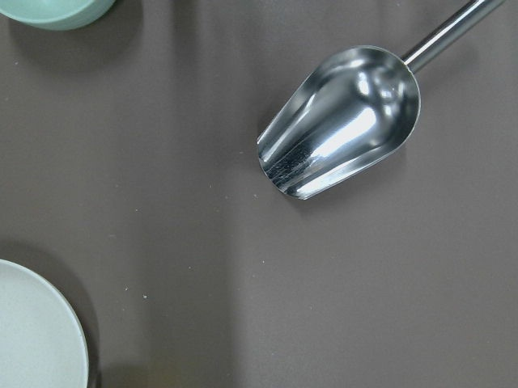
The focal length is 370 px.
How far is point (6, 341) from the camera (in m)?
0.359
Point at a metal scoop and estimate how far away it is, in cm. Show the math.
Pixel: (345, 121)
Edges: (351, 48), (415, 124)
Apparent span = √((415 - 351)² + (124 - 48)²) = 99 px
Real span ≈ 8.3 cm
Depth = focal length · real span / apparent span = 370 · 8.3 / 99 = 31.0 cm
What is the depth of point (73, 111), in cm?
36.4
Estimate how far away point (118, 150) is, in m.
0.361
